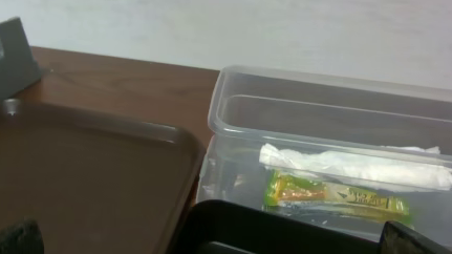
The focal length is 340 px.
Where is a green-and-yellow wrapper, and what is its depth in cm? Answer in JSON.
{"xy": [351, 200], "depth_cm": 31.2}
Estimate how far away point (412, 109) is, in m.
0.350
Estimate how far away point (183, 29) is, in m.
0.590
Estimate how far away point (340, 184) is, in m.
0.325
